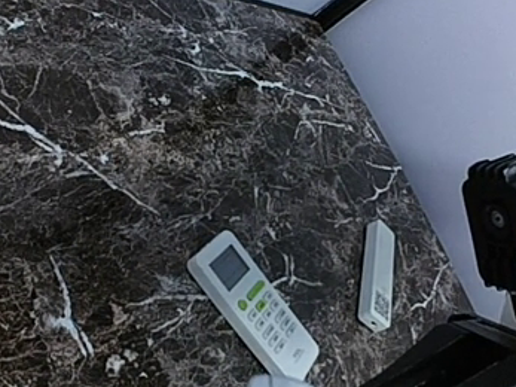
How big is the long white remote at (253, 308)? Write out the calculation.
Physical span ≈ 13.8 cm
Opposite edges: (206, 246), (305, 376)
Apparent span = √((305 - 206)² + (376 - 246)²) = 163 px
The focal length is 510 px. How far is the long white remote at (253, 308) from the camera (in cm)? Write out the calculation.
Depth = focal length × physical span / apparent span = 510 × 13.8 / 163 = 43.2 cm
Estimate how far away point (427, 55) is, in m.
0.856
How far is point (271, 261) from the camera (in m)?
0.475
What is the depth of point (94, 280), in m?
0.326
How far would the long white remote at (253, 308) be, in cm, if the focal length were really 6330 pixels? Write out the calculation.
Depth = focal length × physical span / apparent span = 6330 × 13.8 / 163 = 535.9 cm
